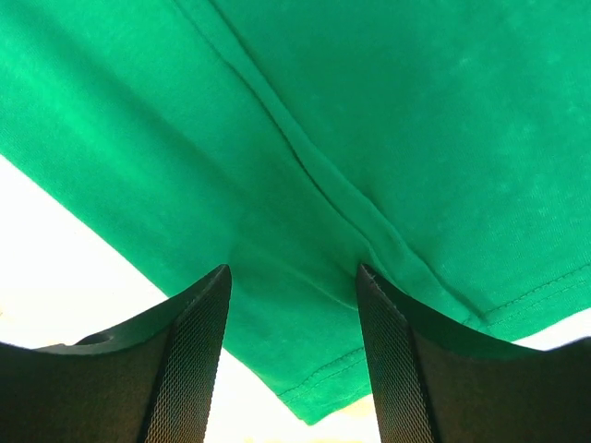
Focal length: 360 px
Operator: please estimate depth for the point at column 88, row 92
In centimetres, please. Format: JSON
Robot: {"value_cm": 13}
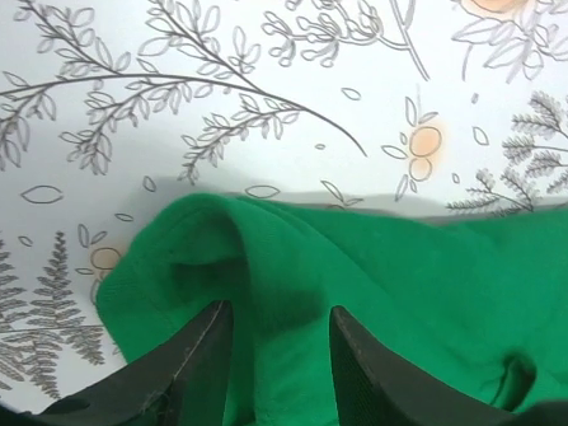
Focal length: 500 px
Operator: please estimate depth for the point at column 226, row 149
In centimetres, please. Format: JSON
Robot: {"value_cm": 16}
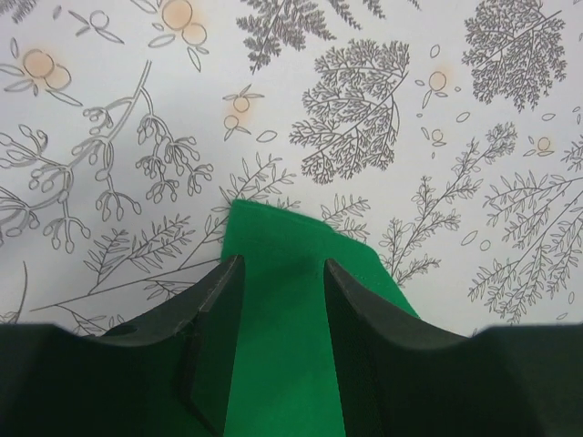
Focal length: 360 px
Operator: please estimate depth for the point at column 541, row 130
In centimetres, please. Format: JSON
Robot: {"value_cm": 19}
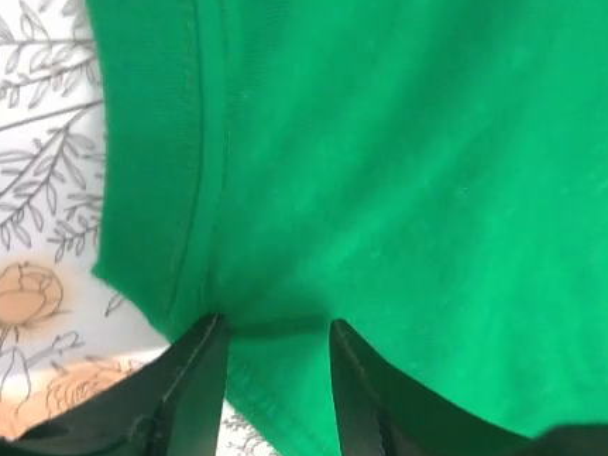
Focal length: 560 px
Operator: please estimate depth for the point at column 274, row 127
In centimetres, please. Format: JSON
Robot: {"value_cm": 13}
